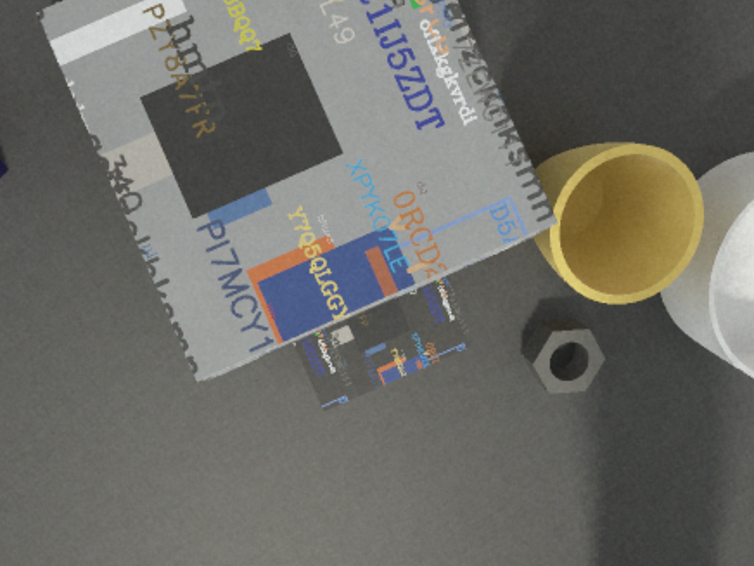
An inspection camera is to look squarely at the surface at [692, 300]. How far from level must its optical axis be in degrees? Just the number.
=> 1
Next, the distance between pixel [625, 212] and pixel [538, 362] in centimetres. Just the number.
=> 8
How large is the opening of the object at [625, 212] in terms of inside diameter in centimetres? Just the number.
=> 6
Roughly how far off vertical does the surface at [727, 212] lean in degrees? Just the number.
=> 0
